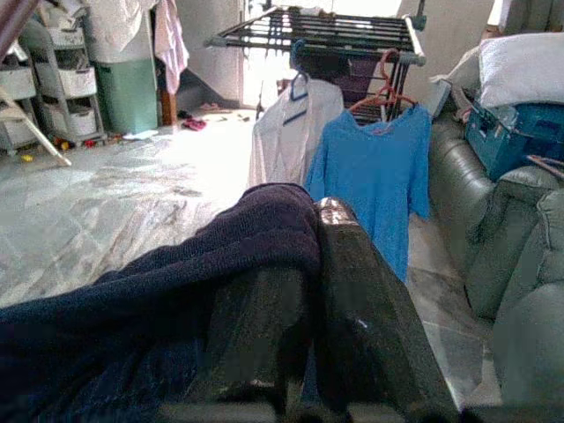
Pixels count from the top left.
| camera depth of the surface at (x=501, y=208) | 108.8 cm |
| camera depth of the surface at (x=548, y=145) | 105.9 cm |
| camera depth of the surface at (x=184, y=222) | 163.5 cm |
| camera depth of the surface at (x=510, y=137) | 112.1 cm |
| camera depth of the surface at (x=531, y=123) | 105.6 cm |
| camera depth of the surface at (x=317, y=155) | 82.0 cm |
